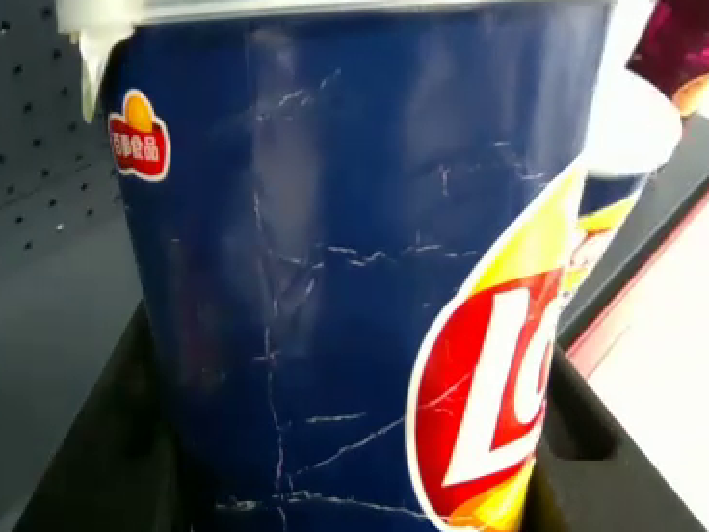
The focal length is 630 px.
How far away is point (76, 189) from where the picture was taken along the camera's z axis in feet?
1.411

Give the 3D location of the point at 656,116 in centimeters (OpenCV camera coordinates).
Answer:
(10.7, -5.3, 24.2)

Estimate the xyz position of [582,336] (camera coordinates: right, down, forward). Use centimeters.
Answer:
(15.1, 4.8, 44.0)

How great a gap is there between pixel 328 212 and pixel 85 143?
0.418m

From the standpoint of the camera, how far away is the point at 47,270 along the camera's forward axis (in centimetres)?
42.1

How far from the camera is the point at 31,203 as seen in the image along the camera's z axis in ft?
1.333

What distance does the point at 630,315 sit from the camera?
0.476 meters

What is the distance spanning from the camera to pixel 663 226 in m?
0.536

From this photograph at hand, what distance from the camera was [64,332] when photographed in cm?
38.8

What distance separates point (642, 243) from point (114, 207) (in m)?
0.409

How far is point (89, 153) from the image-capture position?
0.428m

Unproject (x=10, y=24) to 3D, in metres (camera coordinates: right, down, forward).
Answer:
(-0.200, -0.141, 0.345)

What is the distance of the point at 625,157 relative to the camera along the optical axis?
22.8cm

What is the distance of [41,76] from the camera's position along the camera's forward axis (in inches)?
14.73
